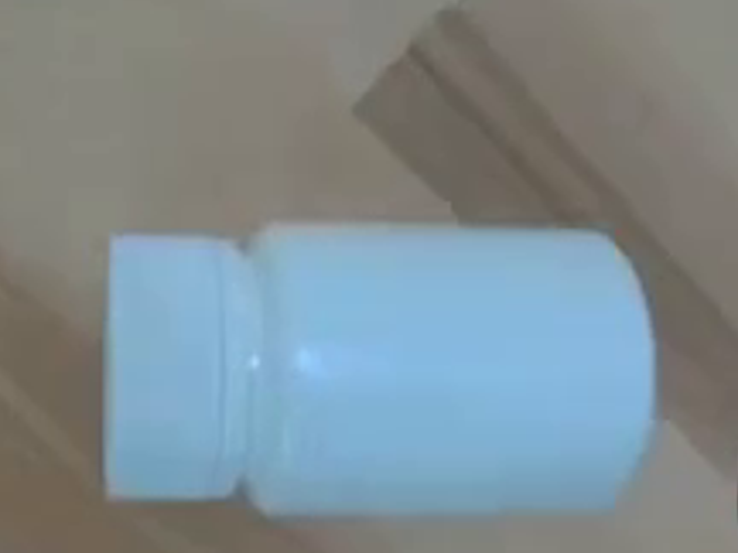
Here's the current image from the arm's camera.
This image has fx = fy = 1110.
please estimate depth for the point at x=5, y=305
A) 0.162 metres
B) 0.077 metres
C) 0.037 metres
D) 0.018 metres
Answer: A
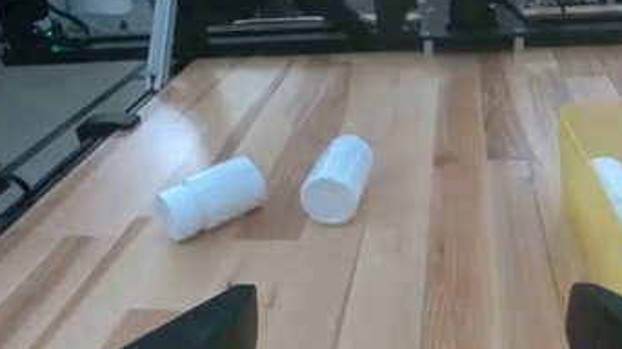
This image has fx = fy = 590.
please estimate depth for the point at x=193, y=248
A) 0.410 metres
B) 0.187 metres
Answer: A
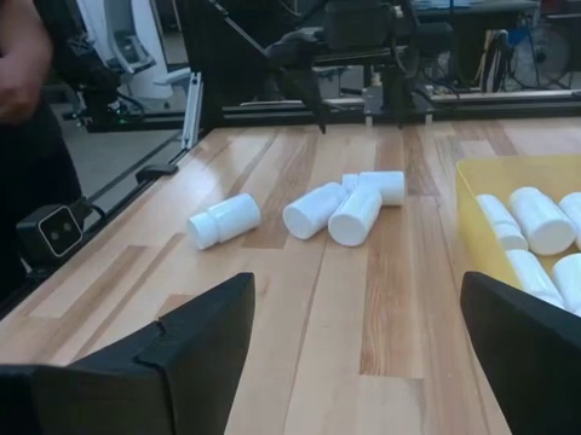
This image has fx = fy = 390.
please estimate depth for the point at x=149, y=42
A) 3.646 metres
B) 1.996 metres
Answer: A
